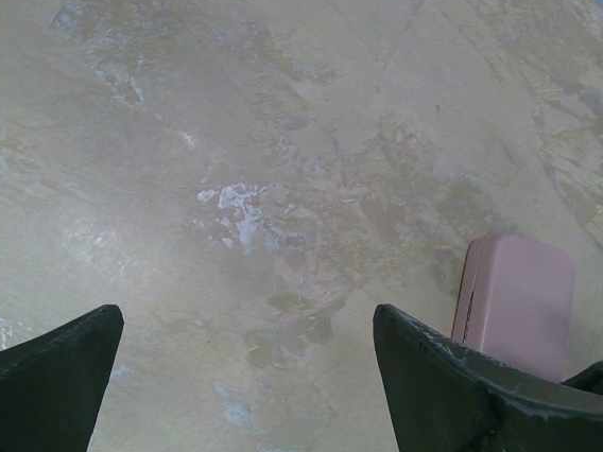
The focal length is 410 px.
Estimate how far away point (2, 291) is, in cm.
22.9
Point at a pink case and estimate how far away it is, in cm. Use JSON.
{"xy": [514, 307], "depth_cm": 27.4}
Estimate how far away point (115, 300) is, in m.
0.242
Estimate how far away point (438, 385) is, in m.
0.094
